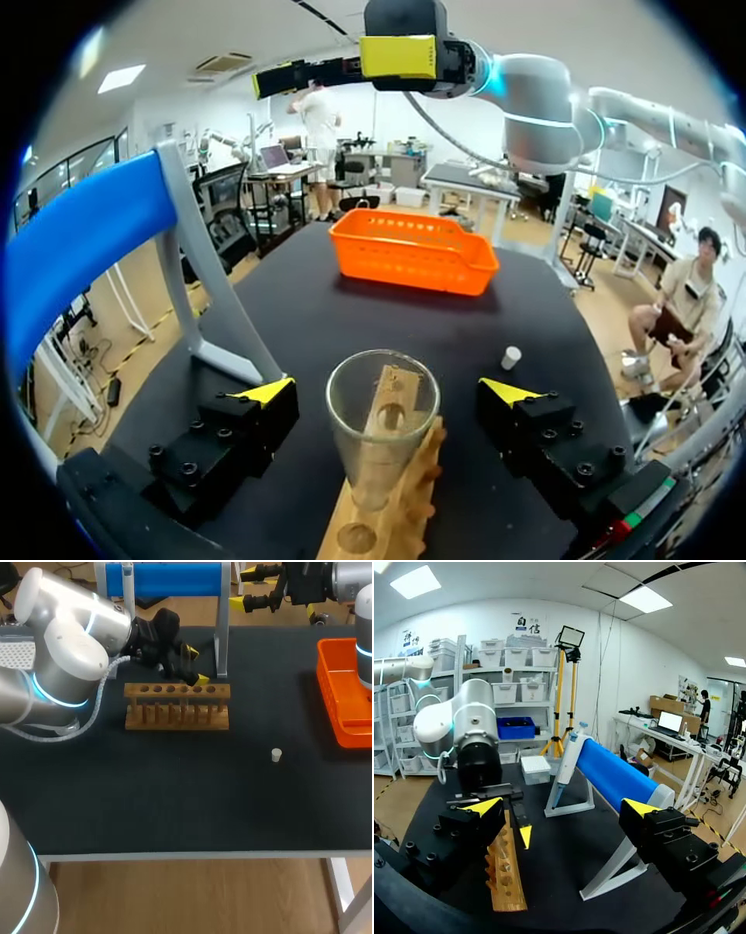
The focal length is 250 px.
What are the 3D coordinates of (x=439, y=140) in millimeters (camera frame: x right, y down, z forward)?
(1079, -3031, 4213)

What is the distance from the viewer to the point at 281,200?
255.7 centimetres

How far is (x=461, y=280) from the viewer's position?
15.96 inches

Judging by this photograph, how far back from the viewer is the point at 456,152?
14.053ft

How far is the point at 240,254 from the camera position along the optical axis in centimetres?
115.8

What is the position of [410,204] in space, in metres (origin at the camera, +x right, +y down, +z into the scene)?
(0.373, -1.269, 3.392)

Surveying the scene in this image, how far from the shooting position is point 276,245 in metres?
2.222

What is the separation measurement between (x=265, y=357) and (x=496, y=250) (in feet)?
1.928

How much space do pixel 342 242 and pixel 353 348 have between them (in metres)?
0.181

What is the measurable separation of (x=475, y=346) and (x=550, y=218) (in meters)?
4.740

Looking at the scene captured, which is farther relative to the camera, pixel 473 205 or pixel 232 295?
pixel 473 205

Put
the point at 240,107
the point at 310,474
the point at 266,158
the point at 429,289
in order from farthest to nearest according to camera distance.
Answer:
the point at 240,107 → the point at 266,158 → the point at 429,289 → the point at 310,474

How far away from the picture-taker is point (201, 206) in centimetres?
83.3

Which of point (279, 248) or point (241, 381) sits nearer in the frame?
point (241, 381)

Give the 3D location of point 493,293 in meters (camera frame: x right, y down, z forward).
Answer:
(0.203, 0.003, 0.438)

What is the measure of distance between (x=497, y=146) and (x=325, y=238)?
5.064m

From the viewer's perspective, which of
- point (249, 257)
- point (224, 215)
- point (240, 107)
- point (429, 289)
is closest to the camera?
point (429, 289)

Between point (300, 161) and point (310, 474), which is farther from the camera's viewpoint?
point (300, 161)

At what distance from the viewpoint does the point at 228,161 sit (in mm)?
2238

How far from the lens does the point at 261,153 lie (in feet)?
5.446

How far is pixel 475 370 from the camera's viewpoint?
0.294 metres

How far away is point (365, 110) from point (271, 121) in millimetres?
2493

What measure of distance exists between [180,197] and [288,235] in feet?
8.112
